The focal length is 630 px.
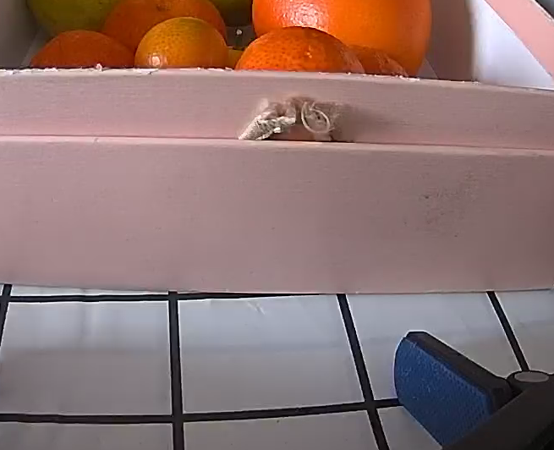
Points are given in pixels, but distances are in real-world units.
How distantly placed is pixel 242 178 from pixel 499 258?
8.0cm

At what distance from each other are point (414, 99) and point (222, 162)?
0.152 feet

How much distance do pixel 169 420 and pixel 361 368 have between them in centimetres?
5.1

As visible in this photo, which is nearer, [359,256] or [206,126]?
[206,126]

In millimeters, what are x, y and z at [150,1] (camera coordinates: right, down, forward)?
(-46, -83, 221)

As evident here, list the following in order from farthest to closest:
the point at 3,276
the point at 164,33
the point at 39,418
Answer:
the point at 164,33 > the point at 3,276 > the point at 39,418

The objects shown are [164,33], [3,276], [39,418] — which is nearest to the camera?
[39,418]

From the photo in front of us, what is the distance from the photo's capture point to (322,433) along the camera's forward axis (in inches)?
5.71

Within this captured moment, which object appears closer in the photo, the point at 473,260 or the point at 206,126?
the point at 206,126

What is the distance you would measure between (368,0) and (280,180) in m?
0.099

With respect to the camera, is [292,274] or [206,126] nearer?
[206,126]

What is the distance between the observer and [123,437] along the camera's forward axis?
138 millimetres

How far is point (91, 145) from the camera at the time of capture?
0.449 ft

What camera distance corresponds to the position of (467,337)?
0.171m

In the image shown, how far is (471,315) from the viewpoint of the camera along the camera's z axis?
6.98 inches

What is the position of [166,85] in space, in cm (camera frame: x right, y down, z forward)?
(-2.3, -3.0, 13.2)

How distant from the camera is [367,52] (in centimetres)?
20.8

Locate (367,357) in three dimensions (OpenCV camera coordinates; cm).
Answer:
(2.4, 3.5, 16.4)

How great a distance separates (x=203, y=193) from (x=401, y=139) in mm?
48

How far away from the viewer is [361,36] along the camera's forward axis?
0.212 metres

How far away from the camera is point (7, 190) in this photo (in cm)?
14.4

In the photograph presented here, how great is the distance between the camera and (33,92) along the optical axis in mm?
128

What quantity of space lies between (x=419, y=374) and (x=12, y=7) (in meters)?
0.211
